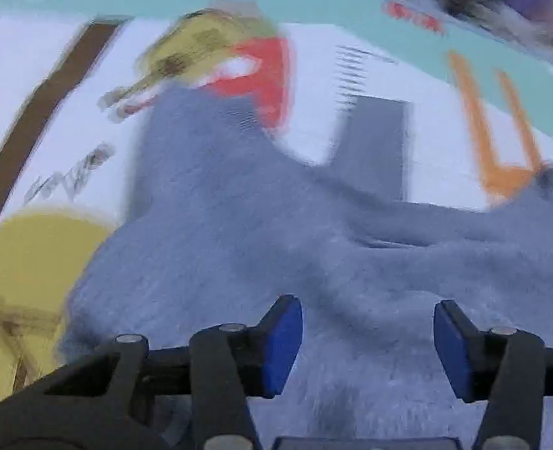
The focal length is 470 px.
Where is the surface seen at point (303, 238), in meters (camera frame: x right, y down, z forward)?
(0.016, 0.008, 0.287)

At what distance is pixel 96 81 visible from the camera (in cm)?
35.8

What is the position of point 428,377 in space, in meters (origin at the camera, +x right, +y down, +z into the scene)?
(0.086, 0.091, 0.259)

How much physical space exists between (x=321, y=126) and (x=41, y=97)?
23.3 cm

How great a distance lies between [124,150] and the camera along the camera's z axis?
0.317 meters

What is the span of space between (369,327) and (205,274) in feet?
0.324

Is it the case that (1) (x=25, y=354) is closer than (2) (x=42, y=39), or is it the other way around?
(1) (x=25, y=354)

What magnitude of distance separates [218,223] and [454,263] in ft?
0.504

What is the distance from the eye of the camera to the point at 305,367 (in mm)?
249

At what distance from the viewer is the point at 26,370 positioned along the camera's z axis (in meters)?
0.223

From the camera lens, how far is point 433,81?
0.471 m

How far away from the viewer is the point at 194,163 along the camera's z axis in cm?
30.8

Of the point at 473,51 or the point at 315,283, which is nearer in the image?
the point at 315,283

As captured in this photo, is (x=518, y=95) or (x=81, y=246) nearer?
(x=81, y=246)

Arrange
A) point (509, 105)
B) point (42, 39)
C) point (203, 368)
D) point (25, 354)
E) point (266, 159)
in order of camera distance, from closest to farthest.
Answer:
1. point (203, 368)
2. point (25, 354)
3. point (266, 159)
4. point (42, 39)
5. point (509, 105)

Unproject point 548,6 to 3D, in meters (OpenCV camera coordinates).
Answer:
(0.431, -0.356, 0.617)

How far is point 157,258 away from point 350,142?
176 mm

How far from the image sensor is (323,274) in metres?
0.280

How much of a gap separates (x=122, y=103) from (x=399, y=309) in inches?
9.78

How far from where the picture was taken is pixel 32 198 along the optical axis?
0.280 metres

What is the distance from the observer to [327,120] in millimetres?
396

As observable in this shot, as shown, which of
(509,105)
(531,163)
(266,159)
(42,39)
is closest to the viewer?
(266,159)

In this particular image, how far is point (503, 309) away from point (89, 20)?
435mm
